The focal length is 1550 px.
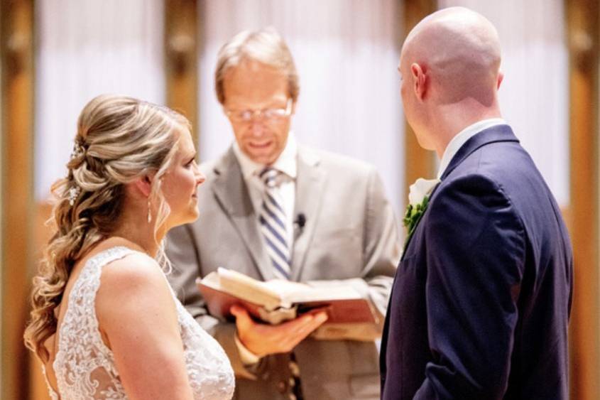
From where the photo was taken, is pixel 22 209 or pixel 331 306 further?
pixel 22 209

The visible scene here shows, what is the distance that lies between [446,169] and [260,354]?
7.03 feet

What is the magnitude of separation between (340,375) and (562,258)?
2.35 m

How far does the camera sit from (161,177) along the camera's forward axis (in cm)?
394

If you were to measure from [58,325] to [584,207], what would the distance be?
618cm

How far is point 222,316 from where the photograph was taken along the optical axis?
560cm

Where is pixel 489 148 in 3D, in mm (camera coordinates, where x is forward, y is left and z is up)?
(3347, -408, 112)

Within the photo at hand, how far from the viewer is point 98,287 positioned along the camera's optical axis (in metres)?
3.64

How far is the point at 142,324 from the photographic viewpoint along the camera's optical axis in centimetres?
353

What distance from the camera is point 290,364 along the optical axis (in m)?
5.66

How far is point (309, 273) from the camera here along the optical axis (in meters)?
5.78

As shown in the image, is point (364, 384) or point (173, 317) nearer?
point (173, 317)

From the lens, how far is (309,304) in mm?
5386

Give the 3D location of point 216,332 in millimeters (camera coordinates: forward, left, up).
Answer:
(5510, 297, -468)

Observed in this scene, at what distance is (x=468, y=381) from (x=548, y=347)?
1.01 ft

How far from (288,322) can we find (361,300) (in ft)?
0.97

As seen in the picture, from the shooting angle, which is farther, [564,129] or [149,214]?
[564,129]

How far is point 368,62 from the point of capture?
964 centimetres

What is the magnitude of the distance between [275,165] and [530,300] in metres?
2.91

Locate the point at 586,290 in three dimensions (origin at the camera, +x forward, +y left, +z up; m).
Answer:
(9.50, -1.75, -0.55)

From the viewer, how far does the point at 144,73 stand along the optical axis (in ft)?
31.3

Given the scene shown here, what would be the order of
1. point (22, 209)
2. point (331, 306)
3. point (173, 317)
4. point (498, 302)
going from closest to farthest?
point (498, 302) < point (173, 317) < point (331, 306) < point (22, 209)

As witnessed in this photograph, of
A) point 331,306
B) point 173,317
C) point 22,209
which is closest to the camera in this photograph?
point 173,317
